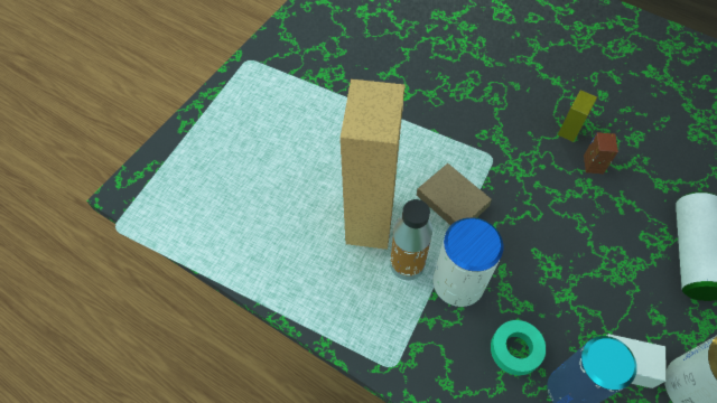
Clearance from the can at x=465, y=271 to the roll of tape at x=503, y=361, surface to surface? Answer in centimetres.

4.2

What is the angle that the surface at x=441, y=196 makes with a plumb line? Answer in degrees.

90

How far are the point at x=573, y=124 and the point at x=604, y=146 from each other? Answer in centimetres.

6.2

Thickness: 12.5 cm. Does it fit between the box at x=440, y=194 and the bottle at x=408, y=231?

No.

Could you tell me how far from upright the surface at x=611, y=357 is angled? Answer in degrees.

90

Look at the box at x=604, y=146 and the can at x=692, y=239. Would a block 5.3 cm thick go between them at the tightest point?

Yes.

